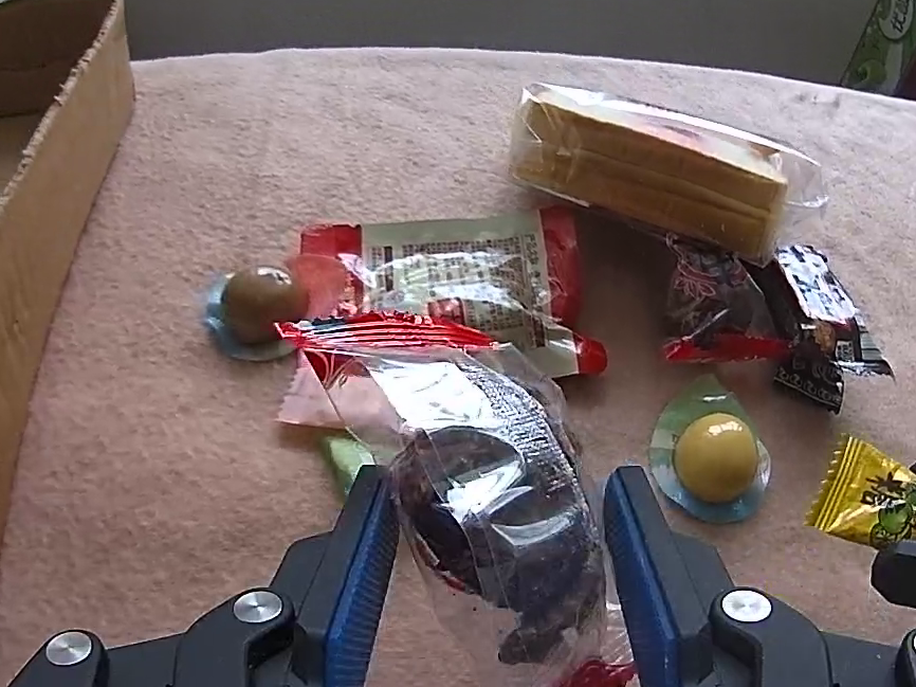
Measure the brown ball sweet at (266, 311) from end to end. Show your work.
Physical span ≈ 2.4 cm
Opposite edges: (255, 267), (273, 339)
Apparent span = √((273 - 255)² + (339 - 267)²) = 74 px
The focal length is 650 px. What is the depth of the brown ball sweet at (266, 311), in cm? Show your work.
Depth = focal length · physical span / apparent span = 650 · 2.4 / 74 = 21.1 cm
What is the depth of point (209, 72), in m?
0.301
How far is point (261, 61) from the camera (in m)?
0.314
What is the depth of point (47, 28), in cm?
23.8
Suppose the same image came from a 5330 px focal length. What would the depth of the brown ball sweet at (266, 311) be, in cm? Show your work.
Depth = focal length · physical span / apparent span = 5330 · 2.4 / 74 = 172.9 cm
